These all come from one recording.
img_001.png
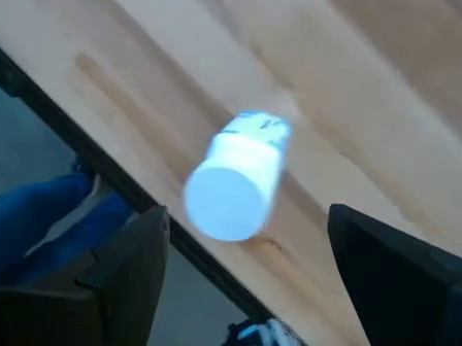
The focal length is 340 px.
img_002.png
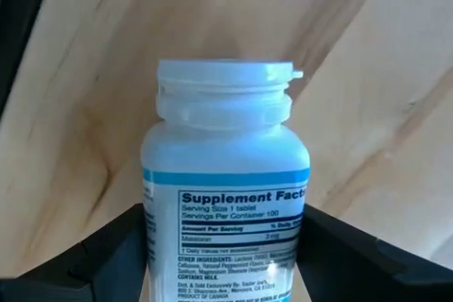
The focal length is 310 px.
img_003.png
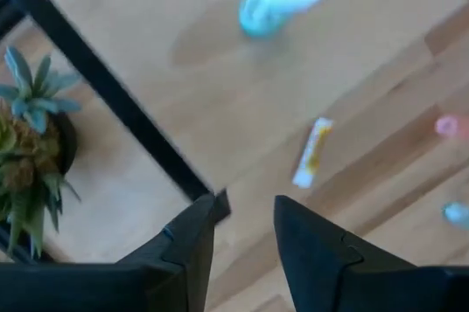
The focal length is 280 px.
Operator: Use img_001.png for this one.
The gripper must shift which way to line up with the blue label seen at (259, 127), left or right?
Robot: Right, I think.
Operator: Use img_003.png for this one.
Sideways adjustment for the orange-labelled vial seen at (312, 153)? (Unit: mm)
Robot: 87 mm to the right, approximately.
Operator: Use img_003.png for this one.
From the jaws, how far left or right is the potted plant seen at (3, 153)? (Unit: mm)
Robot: Around 173 mm to the left.
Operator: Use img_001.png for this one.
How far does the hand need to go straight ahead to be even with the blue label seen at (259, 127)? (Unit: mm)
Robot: It's 89 mm.
